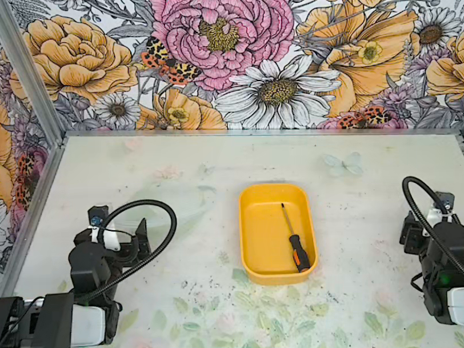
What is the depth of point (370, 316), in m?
0.90
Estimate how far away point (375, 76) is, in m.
1.13
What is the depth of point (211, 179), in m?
1.15
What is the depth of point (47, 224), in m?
1.06
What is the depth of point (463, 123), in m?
1.27
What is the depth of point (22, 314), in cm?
52.2
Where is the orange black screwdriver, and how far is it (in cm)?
(302, 264), 94.5 cm
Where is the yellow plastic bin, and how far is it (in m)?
(266, 252), 0.984 m
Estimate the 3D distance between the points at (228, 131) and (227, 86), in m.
0.17
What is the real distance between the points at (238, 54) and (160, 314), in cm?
64.1
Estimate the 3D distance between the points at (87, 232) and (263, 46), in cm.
59.6
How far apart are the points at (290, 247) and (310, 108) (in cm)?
42.6
